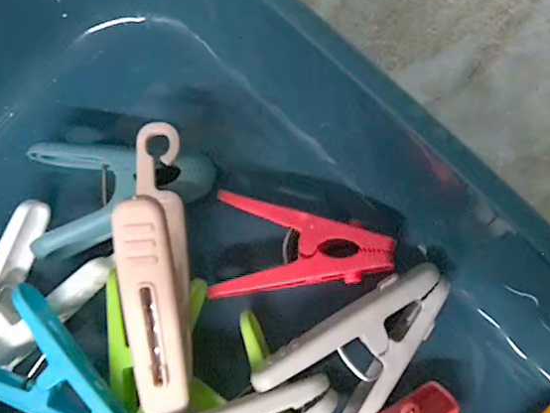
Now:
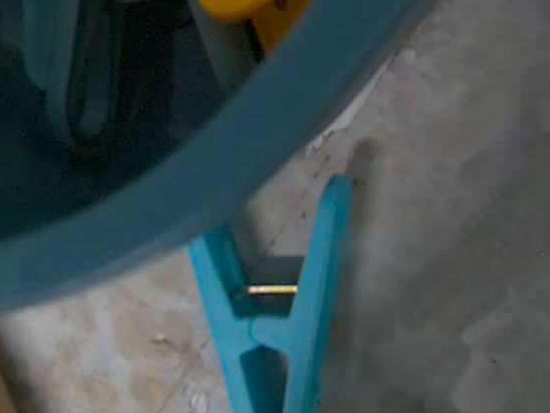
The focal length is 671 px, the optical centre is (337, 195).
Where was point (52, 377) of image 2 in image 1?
out of view
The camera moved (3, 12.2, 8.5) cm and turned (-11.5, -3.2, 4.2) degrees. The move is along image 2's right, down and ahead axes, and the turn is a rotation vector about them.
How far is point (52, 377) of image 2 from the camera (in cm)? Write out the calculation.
In image 1: out of view, so can't triangulate
Estimated depth ≈ 12.7 cm
